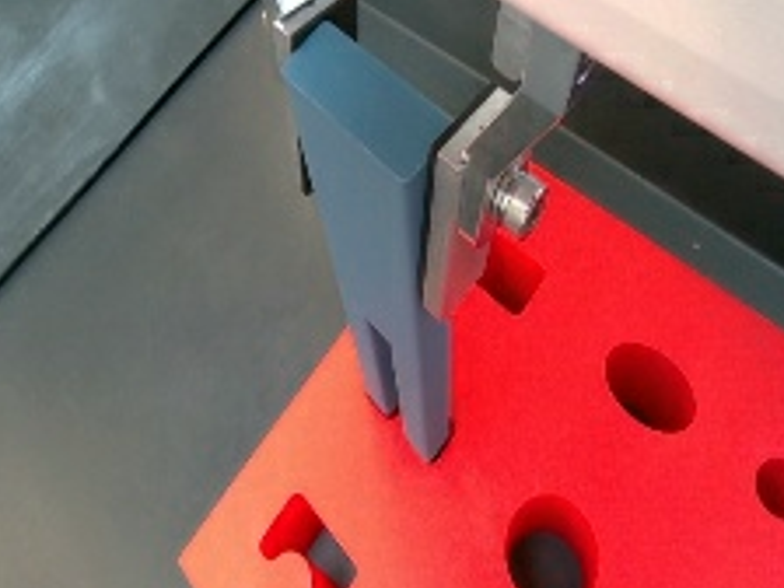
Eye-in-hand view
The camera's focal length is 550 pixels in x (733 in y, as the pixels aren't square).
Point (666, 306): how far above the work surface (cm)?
Its height is 4.9 cm.
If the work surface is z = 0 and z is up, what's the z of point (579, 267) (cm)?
Its height is 4.9 cm.
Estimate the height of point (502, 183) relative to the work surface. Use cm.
Its height is 19.5 cm.
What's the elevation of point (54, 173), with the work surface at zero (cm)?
It's 1.6 cm up.
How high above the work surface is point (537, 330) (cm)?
It's 4.9 cm up.
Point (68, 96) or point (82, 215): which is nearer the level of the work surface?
It's point (82, 215).
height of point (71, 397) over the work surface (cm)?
It's 0.0 cm up.
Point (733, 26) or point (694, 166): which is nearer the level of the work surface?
It's point (694, 166).
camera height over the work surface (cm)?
The camera is at 28.1 cm.
